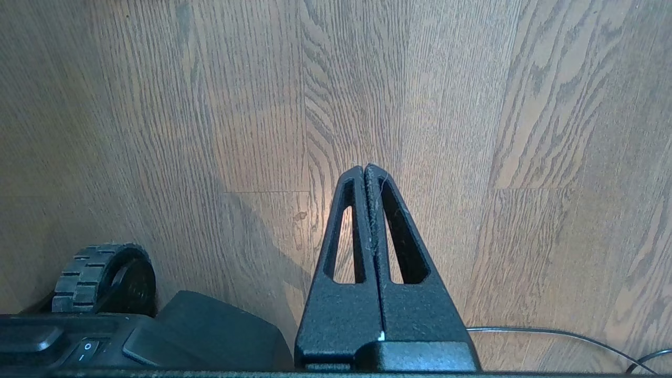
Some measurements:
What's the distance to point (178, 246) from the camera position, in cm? It's roughly 51.3 cm from the lens.
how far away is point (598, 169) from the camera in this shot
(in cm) Close to 45.1 cm.
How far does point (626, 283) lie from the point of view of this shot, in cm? 53.0 cm from the camera.
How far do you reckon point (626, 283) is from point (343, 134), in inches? Around 19.9 in.
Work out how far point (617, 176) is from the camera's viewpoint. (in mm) Maybe 456 mm.
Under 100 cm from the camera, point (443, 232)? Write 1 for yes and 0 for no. 1
